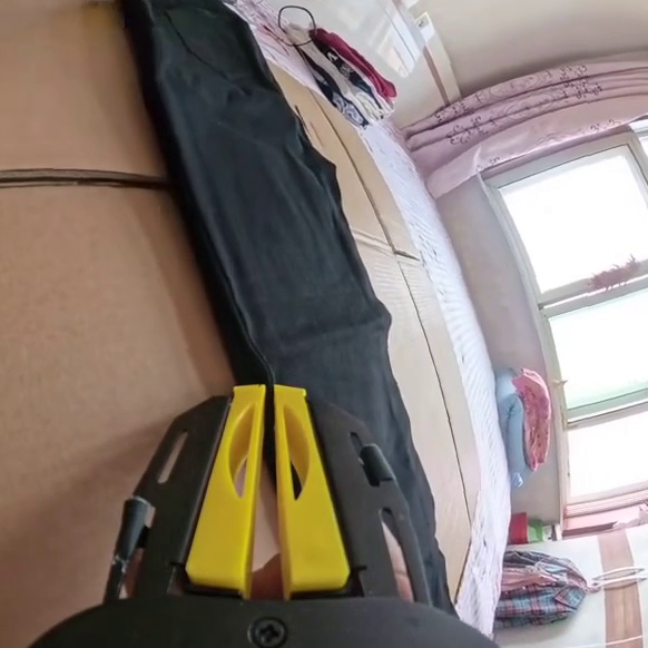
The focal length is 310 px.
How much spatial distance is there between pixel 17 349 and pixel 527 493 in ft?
12.48

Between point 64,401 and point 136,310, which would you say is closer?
point 64,401

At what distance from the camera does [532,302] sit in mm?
2577

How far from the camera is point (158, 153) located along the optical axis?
253mm

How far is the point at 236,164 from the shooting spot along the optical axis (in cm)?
33.8

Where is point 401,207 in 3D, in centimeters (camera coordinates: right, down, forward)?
(34.2, -50.8, 133.5)

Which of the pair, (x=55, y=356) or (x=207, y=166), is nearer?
(x=55, y=356)

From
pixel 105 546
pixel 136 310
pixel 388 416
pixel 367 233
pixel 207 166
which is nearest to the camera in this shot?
pixel 105 546

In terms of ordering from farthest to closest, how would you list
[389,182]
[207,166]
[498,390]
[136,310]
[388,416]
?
[498,390], [389,182], [388,416], [207,166], [136,310]

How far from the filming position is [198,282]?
9.47 inches

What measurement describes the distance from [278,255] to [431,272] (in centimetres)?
116.9

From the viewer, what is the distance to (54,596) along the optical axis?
7.4cm

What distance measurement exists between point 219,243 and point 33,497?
9.57 inches

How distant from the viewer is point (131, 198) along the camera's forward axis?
0.706ft

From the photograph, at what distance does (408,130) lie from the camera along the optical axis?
8.388 ft

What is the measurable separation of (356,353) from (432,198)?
2697 millimetres

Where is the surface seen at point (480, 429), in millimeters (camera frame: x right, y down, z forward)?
(755, 454, 1343)

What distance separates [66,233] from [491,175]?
11.606ft

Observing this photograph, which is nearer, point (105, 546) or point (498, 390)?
point (105, 546)

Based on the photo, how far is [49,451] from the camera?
0.11 metres

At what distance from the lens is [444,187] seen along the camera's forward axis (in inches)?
103.04

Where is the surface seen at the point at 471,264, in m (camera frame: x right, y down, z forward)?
(1.338, -0.573, 2.741)

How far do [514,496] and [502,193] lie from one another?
3013 millimetres
